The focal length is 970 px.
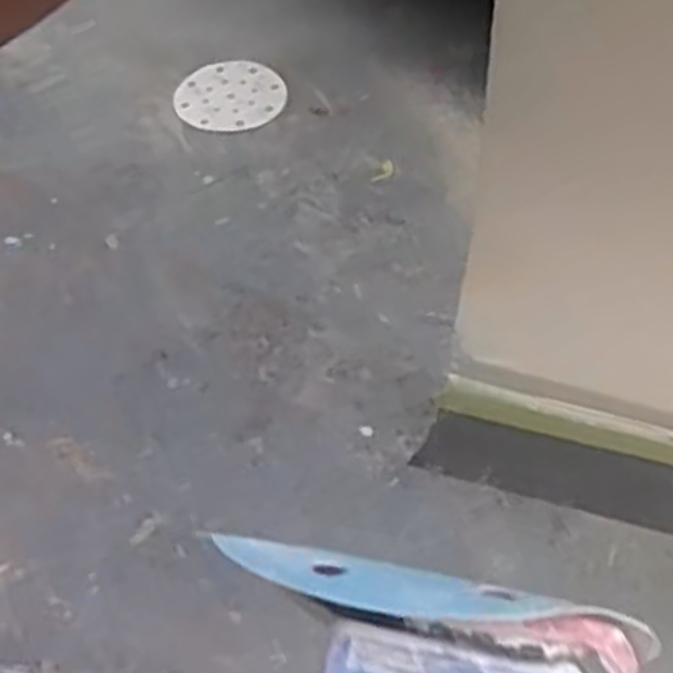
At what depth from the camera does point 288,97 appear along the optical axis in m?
1.242

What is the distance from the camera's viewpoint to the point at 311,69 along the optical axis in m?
1.255

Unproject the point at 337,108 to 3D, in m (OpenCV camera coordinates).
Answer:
(0.000, -0.294, 1.220)

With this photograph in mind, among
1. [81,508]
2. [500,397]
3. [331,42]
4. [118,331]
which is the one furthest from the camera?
[331,42]

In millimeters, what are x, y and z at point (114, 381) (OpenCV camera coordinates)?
(-221, 43, 967)

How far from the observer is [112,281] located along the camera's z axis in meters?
1.044

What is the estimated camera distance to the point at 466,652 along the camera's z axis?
0.918ft

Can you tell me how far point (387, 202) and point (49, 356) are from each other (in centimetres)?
41.4

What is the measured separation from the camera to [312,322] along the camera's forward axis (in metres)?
1.006

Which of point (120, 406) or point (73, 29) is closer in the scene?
point (120, 406)

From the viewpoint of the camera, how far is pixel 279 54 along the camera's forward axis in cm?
127.3

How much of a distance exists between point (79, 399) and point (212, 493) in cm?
17.5

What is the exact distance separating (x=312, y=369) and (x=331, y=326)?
0.178ft

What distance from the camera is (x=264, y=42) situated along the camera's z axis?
4.215ft

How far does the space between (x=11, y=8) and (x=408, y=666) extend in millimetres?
207

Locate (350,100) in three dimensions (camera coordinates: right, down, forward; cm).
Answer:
(1.8, -30.4, 121.7)

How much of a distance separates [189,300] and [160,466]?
20.0 cm

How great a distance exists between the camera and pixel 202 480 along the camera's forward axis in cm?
89.5

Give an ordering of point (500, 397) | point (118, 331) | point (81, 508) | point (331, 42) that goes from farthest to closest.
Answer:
point (331, 42) → point (118, 331) → point (81, 508) → point (500, 397)

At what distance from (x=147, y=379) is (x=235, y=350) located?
0.302ft

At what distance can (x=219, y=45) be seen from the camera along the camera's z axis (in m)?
1.278

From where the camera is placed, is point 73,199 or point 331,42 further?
point 331,42

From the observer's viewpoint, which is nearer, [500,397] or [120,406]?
[500,397]
